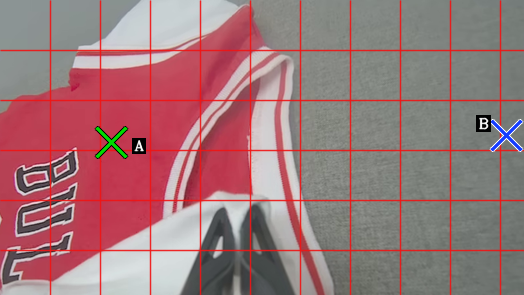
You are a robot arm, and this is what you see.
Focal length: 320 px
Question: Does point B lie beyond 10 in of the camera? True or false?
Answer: False.

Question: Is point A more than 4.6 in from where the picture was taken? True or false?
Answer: True.

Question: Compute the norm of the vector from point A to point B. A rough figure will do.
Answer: 8 in.

